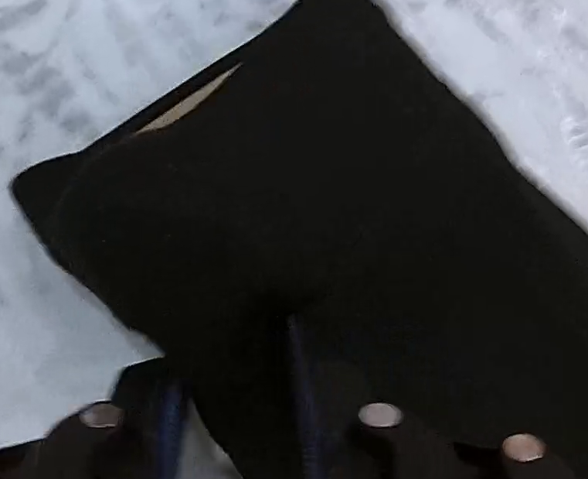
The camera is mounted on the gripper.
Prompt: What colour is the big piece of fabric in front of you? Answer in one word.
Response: Black

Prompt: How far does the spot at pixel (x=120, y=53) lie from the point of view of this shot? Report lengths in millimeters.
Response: about 160 millimetres

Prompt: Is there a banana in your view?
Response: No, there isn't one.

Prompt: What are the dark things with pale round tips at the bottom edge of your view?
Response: Parts of the gripper

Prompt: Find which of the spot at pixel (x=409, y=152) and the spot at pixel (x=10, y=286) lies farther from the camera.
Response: the spot at pixel (x=409, y=152)

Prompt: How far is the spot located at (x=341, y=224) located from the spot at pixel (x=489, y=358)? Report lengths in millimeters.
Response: about 78 millimetres

